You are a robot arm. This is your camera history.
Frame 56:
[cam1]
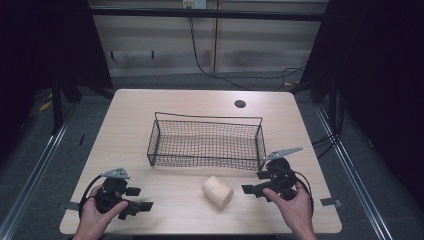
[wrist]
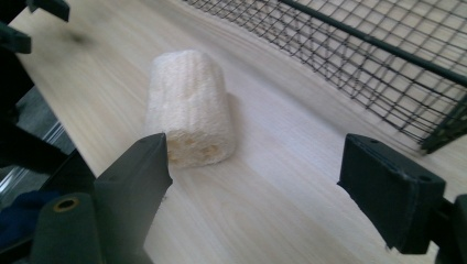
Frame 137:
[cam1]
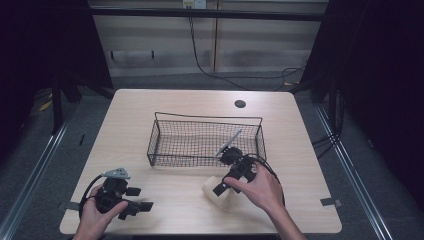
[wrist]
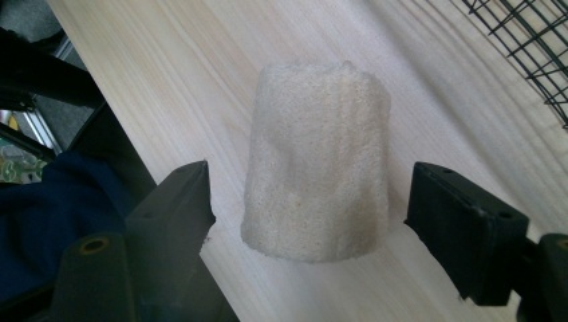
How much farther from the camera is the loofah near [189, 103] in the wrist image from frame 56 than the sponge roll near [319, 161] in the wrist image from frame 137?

5 cm

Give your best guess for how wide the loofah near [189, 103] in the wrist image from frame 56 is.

approx. 6 cm

